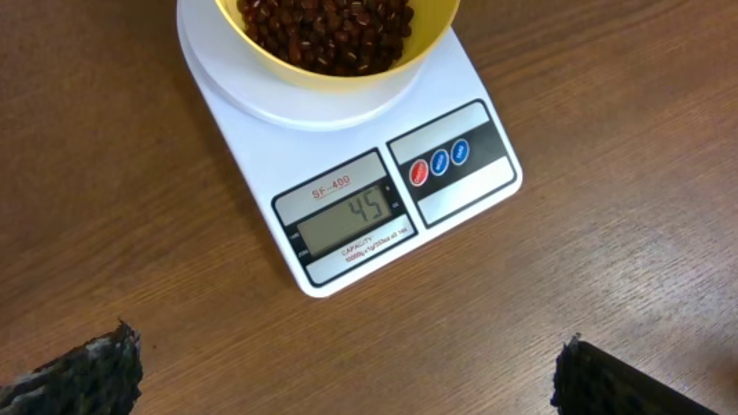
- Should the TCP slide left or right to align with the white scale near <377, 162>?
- right
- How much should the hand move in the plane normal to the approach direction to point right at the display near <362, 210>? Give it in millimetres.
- 4 mm to the right and 44 mm down
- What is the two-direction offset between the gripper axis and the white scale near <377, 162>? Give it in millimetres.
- 13 mm to the right and 21 mm down
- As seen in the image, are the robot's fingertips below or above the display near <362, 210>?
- below
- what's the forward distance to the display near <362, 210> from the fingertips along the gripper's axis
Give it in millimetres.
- 156 mm
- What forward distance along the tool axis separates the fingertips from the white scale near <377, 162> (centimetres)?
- 17 cm
